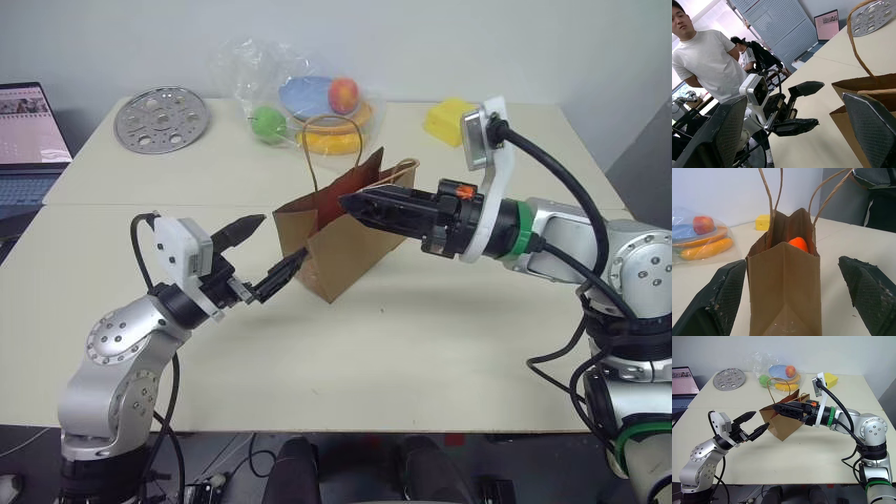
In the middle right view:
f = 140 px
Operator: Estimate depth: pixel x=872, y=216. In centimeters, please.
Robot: 86.9 centimeters
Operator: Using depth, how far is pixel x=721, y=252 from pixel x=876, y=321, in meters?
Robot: 0.435 meters
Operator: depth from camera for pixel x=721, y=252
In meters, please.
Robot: 0.427 meters
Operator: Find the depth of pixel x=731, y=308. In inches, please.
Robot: 2.8 inches
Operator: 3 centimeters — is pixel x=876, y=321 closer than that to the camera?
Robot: no
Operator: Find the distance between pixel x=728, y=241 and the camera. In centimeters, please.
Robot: 44.3 centimeters
